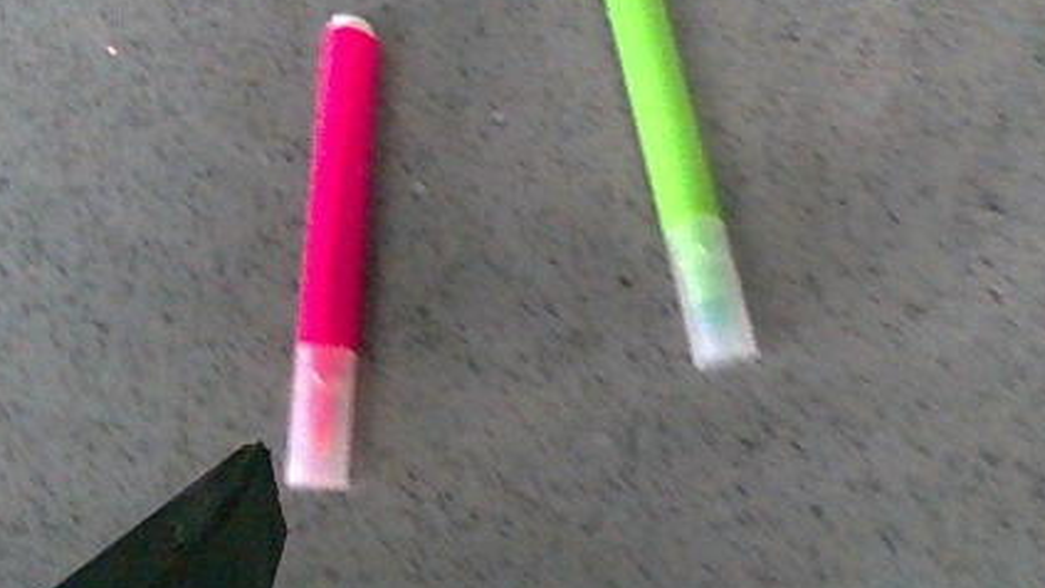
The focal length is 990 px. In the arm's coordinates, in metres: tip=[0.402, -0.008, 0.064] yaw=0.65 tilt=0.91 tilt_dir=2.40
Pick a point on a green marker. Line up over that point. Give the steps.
Green marker: at (717, 324)
Spot straight below the gripper: (749, 565)
Offset right in the picture ≈ -0.004 m
Offset up in the picture ≈ 0.056 m
Picture right, in the arm's axes = (cos(yaw), sin(yaw)) = (cos(0.65), sin(0.65)) = (0.796, 0.605)
Picture up, in the arm's axes = (-sin(yaw), cos(yaw)) = (-0.605, 0.796)
Move = offset right × picture right + offset up × picture up = -0.004 × (0.796, 0.605) + 0.056 × (-0.605, 0.796) = (-0.037, 0.042) m
Target = tip + move = (0.402, -0.008) + (-0.037, 0.042) = (0.365, 0.034) m
Length of the move = √((-0.037)² + 0.042²) = 0.056 m
Lined up before moving (within 0.02 m)? 0.056 ≥ 0.02, so no
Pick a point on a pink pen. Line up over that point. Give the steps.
Pink pen: at (349, 48)
Spot straight below the gripper: (749, 565)
Offset right in the picture ≈ -0.105 m
Offset up in the picture ≈ 0.140 m
Picture right, in the arm's axes = (cos(yaw), sin(yaw)) = (cos(0.65), sin(0.65)) = (0.796, 0.605)
Picture up, in the arm's axes = (-sin(yaw), cos(yaw)) = (-0.605, 0.796)
Move = offset right × picture right + offset up × picture up = -0.105 × (0.796, 0.605) + 0.140 × (-0.605, 0.796) = (-0.168, 0.048) m
Target = tip + move = (0.402, -0.008) + (-0.168, 0.048) = (0.234, 0.040) m
Length of the move = √((-0.168)² + 0.048²) = 0.175 m
Lined up before moving (within 0.02 m)? 0.175 ≥ 0.02, so no
